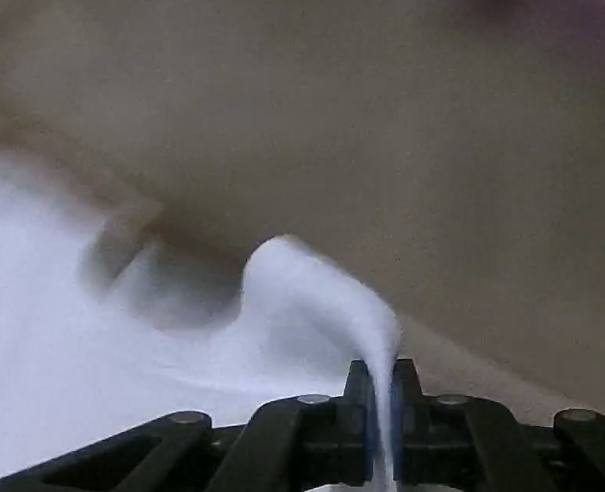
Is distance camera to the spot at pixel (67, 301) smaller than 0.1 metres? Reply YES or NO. NO
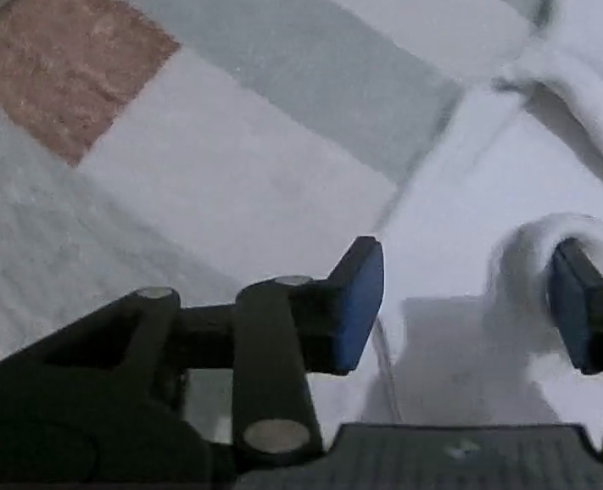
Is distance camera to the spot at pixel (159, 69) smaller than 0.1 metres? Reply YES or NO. NO
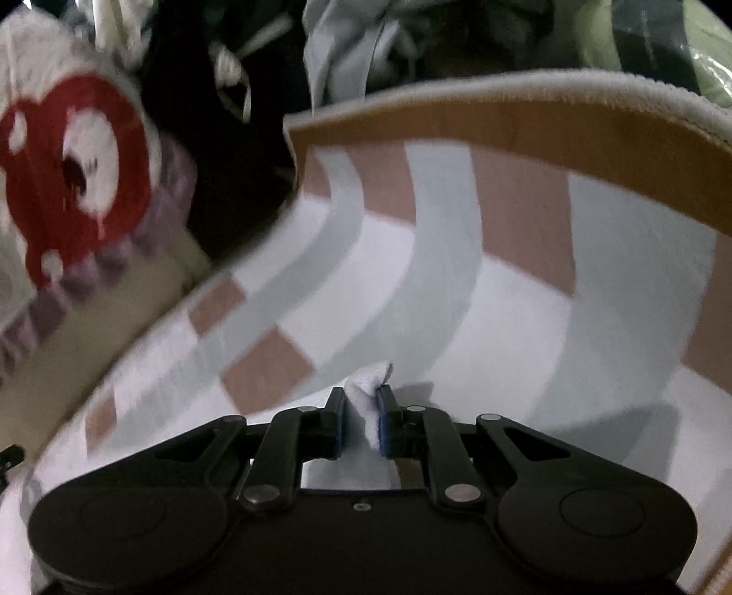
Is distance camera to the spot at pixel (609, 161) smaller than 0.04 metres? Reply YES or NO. NO
